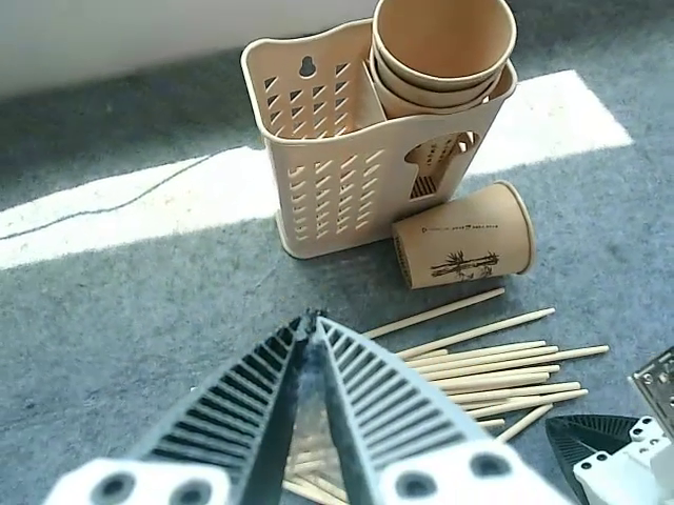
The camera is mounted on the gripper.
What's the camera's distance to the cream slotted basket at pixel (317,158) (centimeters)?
26.1 centimeters

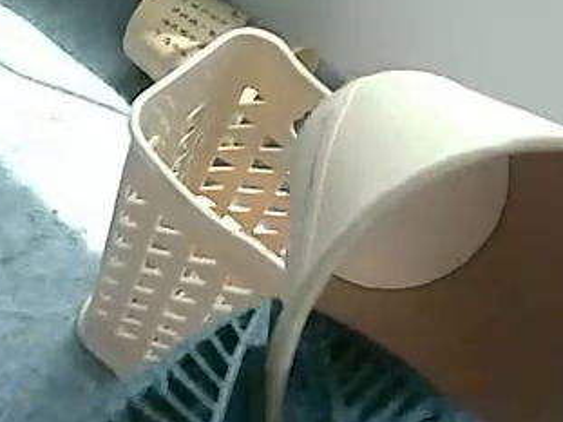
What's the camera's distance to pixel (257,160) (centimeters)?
34.7 centimeters

